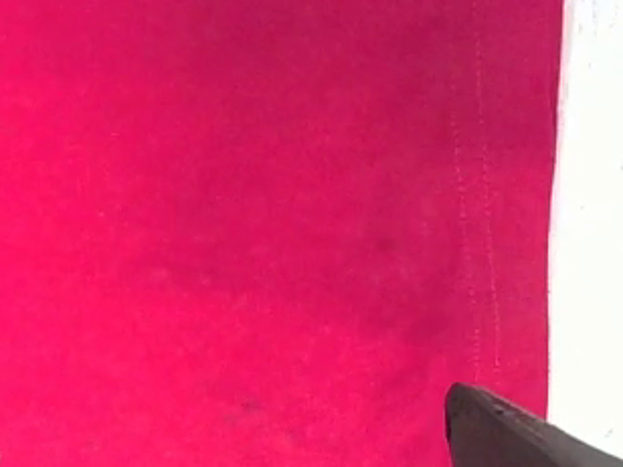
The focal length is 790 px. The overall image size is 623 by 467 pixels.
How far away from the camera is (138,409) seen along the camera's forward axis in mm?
251

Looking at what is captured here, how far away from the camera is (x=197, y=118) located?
0.223 meters

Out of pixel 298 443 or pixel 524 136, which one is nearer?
pixel 524 136

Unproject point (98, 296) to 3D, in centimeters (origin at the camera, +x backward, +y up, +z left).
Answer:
(-24.2, -2.0, 6.8)

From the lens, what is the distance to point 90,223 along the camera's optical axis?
0.236m

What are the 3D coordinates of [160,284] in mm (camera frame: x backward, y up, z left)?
(-238, -16, 46)

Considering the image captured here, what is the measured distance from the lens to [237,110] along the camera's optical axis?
0.723 ft

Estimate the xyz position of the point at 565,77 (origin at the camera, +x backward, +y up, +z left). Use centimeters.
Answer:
(-20.7, 3.8, -6.3)

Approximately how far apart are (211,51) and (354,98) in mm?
41

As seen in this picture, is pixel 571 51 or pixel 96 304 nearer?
pixel 571 51

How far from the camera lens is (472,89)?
211mm

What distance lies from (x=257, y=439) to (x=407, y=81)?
0.397 ft

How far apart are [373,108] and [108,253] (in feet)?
0.300

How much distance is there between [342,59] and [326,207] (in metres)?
0.040

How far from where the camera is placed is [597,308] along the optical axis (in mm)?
224

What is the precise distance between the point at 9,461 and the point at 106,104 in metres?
0.138

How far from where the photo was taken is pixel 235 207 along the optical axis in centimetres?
22.8

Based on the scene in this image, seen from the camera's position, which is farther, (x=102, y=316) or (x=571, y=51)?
(x=102, y=316)

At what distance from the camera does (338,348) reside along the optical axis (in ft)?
0.776

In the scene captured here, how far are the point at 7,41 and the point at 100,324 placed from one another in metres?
0.090

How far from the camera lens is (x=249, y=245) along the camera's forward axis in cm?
23.1
